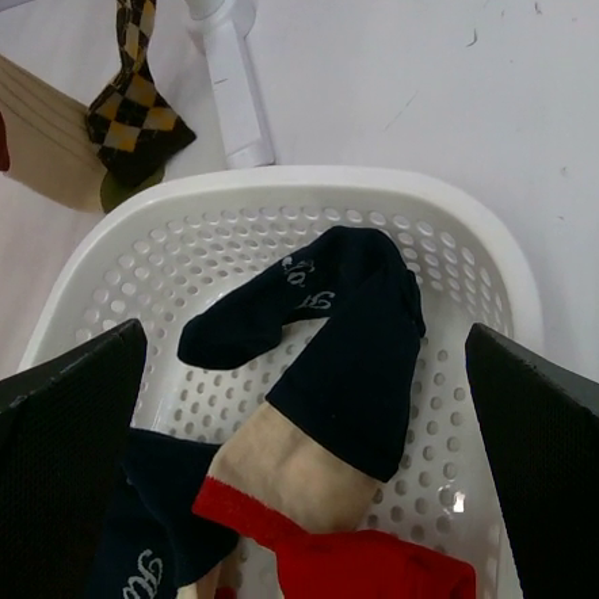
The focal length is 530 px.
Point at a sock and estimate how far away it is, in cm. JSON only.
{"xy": [361, 564], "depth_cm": 19.4}
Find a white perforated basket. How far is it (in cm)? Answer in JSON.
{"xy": [195, 236], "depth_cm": 29.0}
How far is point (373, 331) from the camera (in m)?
0.224
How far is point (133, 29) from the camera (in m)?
0.349
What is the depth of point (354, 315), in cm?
22.5
